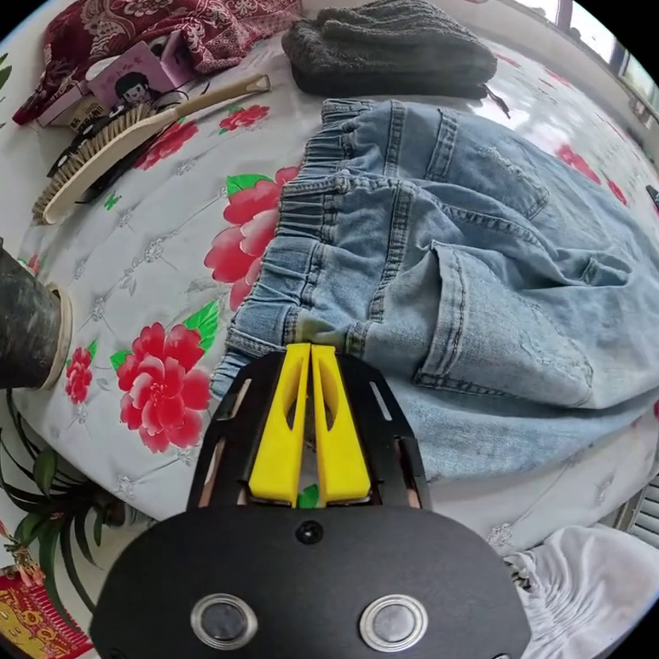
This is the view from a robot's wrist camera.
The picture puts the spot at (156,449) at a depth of 181 mm.
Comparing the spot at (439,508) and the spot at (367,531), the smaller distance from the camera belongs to the spot at (367,531).
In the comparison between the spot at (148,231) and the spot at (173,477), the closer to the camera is the spot at (173,477).
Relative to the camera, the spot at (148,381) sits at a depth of 202 mm.
